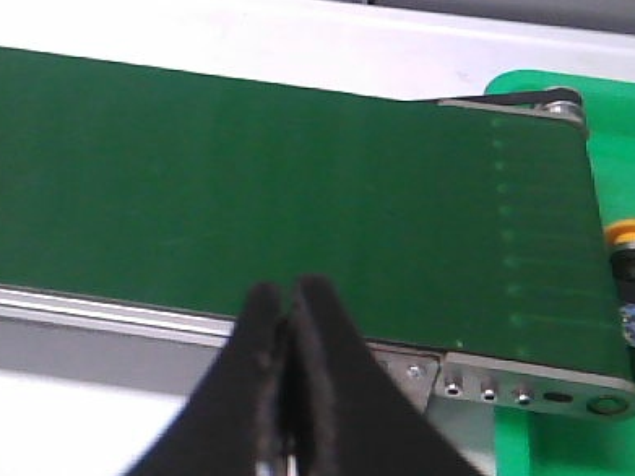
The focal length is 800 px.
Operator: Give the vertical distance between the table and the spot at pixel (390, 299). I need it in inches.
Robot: 2.7 in
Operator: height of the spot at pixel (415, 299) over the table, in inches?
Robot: 2.7 in
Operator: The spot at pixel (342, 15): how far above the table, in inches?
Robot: 0.0 in
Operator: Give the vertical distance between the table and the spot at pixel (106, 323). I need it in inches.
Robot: 2.2 in
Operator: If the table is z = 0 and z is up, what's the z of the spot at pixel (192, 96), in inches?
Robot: 2.7 in
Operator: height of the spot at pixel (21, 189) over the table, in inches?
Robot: 2.7 in
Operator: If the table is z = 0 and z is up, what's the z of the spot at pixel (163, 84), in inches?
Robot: 2.8 in
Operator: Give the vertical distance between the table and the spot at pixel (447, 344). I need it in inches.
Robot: 2.7 in
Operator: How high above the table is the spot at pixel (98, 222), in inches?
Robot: 2.7 in
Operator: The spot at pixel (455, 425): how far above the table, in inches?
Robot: 0.0 in
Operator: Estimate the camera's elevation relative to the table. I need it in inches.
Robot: 14.2 in
